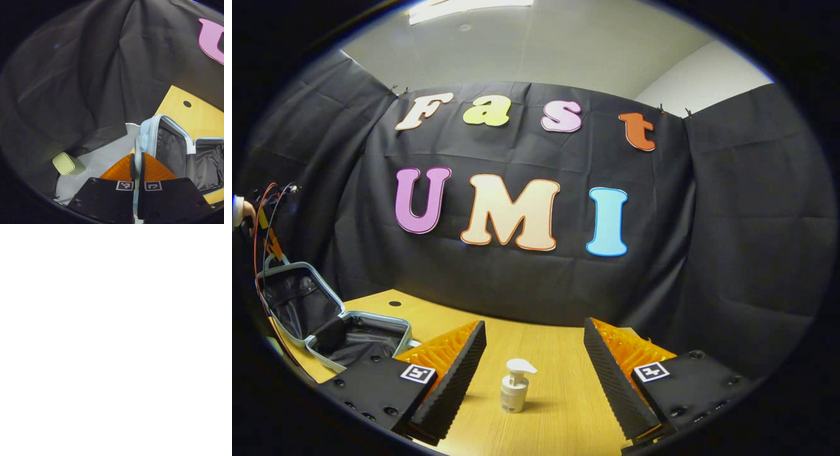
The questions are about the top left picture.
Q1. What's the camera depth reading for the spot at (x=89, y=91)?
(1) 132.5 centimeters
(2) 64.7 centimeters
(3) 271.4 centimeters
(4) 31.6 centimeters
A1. (2)

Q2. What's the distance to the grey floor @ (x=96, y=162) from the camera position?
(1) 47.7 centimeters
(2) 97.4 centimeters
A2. (2)

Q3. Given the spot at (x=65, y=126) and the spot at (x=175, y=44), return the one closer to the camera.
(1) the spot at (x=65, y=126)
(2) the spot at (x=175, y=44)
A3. (2)

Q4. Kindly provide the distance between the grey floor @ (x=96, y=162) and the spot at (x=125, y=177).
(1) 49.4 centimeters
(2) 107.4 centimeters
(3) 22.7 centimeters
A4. (2)

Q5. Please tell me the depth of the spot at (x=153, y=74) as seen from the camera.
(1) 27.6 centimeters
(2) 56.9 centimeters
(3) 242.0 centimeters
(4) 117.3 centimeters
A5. (2)

